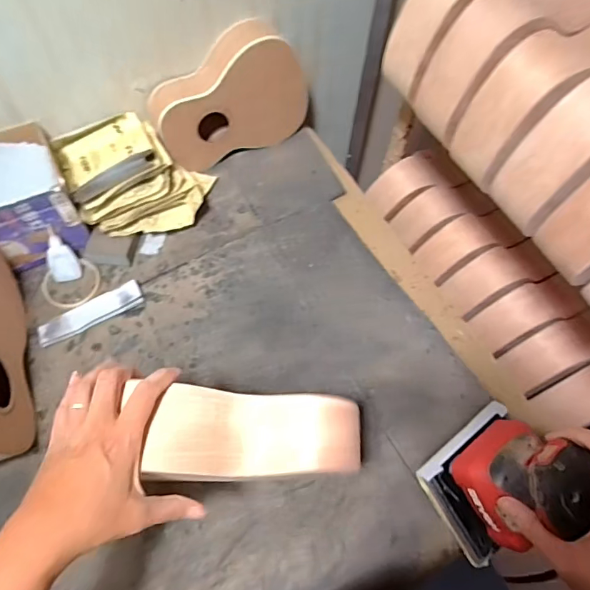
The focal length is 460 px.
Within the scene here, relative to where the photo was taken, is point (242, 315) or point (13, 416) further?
point (242, 315)

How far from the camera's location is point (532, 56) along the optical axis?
46.1 cm

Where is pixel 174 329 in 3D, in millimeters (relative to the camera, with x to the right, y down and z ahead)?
(-180, 52, 683)

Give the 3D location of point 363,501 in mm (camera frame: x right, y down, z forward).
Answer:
(87, 264, 583)

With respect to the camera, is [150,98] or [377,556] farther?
[150,98]

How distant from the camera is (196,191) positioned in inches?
30.10

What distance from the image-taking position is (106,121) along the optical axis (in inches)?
29.54

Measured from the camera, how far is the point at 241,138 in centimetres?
82.6

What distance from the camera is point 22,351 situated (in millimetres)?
640

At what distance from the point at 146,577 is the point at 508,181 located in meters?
0.620

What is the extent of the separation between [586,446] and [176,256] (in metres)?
0.607

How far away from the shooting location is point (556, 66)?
45.3 cm

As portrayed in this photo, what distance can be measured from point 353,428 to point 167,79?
2.019 feet

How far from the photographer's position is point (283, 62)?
0.738 m

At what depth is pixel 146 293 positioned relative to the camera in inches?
28.07

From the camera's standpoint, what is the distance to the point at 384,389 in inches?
25.84

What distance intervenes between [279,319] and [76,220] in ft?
1.131

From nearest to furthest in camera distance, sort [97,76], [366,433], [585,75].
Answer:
[585,75], [366,433], [97,76]

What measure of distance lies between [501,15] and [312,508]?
609 millimetres

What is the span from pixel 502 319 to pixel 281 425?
1.512 feet

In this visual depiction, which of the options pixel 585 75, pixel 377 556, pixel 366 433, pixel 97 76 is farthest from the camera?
pixel 97 76

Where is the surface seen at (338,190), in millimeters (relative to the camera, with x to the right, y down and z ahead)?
(79, -187, 817)
